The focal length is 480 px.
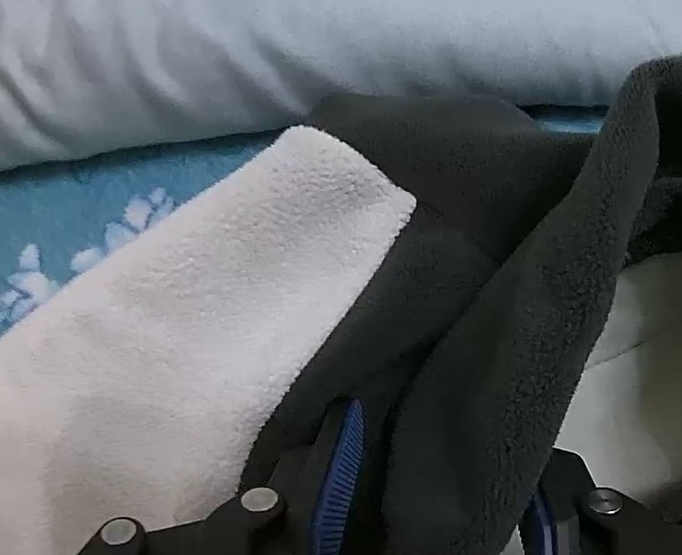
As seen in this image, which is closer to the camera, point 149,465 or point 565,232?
point 565,232

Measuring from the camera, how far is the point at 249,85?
0.513 ft

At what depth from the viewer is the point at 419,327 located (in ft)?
0.397

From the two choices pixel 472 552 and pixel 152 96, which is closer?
pixel 472 552

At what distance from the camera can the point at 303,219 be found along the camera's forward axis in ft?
0.422

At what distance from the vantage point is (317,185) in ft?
0.420

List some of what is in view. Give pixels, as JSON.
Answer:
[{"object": "dark grey fleece garment", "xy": [543, 326]}]

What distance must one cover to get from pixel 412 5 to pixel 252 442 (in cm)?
15.5

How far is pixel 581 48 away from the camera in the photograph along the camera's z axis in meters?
0.172

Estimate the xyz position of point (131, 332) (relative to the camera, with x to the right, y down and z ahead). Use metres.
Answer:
(-0.057, 0.014, 0.120)

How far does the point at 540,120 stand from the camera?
19.1 cm

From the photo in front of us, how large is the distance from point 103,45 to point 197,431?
0.435ft

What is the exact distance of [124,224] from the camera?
16.9 cm

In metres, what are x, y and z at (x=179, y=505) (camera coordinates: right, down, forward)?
(-0.045, 0.060, 0.113)

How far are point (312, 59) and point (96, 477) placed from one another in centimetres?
14.7

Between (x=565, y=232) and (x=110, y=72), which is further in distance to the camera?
(x=110, y=72)

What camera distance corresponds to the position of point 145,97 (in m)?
0.153

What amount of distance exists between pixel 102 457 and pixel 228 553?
0.227 ft
